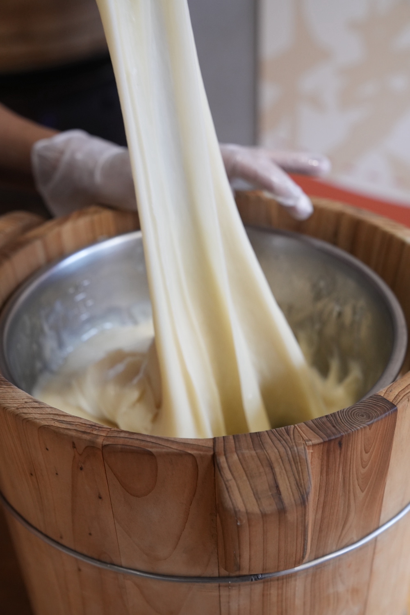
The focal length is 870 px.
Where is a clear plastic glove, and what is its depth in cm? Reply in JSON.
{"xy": [112, 182], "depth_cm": 64.0}
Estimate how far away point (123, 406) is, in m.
0.565
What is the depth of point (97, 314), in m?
0.662
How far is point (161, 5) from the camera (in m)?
0.502
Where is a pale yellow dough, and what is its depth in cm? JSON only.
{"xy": [130, 390], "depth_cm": 57.3}
